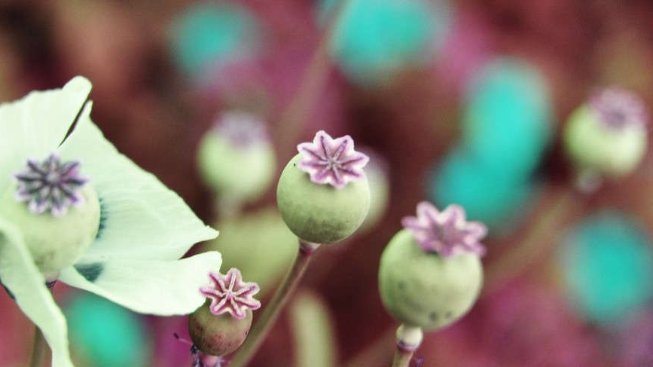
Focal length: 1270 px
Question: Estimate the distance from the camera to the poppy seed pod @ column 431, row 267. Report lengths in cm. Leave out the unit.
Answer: 31.7

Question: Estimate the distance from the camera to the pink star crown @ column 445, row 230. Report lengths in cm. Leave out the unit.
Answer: 31.6

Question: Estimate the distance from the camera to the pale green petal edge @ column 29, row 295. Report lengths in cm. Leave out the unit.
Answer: 29.8

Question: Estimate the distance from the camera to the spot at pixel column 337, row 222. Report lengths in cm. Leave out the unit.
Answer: 32.4

